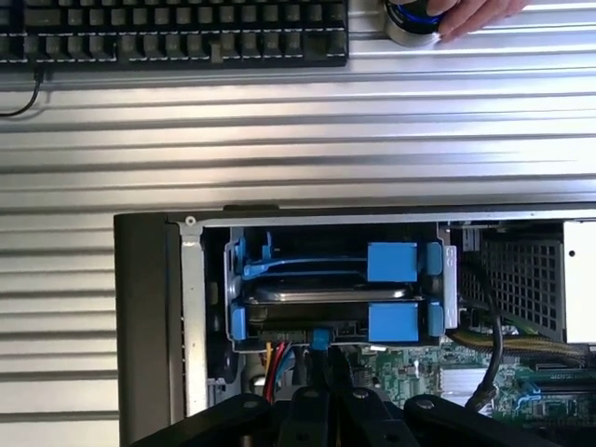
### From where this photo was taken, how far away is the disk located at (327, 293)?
About 8.0 inches.

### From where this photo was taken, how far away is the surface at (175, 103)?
About 14.0 inches.

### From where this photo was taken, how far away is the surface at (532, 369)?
About 12.9 inches.

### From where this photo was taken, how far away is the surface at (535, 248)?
About 8.2 inches.

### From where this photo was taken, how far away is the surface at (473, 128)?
About 14.1 inches.

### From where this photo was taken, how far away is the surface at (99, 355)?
About 14.1 inches.

